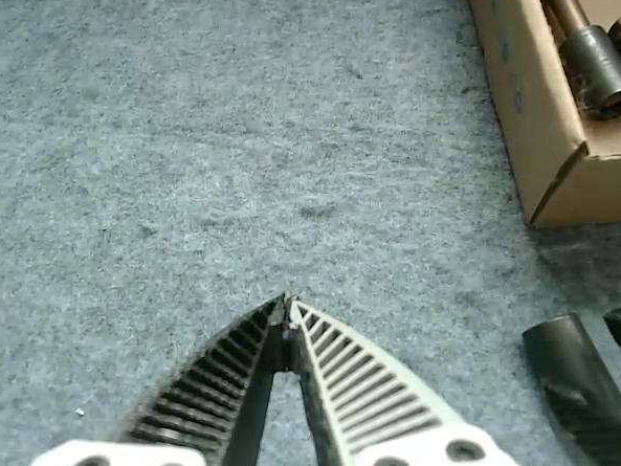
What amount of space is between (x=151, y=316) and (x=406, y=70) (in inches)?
5.96

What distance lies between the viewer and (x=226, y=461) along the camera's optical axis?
0.08m

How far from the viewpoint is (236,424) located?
87 mm

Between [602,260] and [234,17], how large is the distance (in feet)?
0.66

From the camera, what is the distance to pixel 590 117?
0.19 metres

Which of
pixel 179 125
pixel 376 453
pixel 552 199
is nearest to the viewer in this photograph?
pixel 376 453

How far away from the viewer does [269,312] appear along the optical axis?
0.12 meters

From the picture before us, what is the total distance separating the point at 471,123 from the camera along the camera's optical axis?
7.75 inches

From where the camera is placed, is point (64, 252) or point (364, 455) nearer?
point (364, 455)

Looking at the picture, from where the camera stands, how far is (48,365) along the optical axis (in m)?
0.18

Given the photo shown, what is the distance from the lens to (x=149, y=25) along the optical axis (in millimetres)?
252

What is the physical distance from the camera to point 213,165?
208 mm

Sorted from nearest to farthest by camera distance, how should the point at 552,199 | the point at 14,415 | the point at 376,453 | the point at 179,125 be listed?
the point at 376,453, the point at 552,199, the point at 14,415, the point at 179,125

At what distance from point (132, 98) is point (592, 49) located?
20.1 cm

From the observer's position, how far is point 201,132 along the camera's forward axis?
0.711ft

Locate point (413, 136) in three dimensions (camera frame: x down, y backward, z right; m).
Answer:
(-0.040, -0.198, 0.043)

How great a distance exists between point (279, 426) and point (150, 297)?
2.79 inches

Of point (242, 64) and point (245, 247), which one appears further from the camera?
point (242, 64)

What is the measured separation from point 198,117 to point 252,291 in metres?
0.09

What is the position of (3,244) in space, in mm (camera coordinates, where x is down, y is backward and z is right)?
(5, -207, -133)

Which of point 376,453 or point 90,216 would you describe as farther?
point 90,216

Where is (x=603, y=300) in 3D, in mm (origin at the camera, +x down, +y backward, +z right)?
(23, -159, 99)

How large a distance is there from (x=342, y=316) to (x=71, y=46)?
8.17 inches
